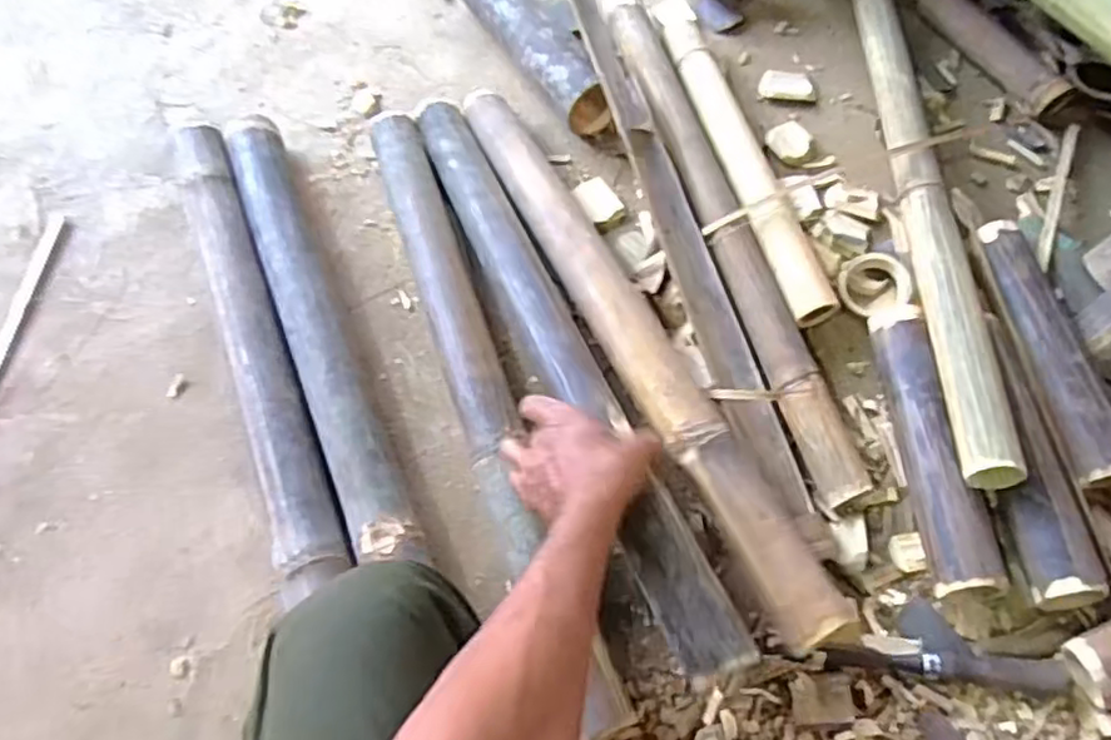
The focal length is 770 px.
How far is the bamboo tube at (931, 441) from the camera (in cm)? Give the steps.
Edges: (892, 306), (973, 591)
Physical span ~ 26.6 cm
Span in pixels = sqrt((973 - 892)**2 + (591 - 306)**2) = 296 px
Depth = focal length * physical span / span in pixels = 770 * 26.6 / 296 = 69.2 cm
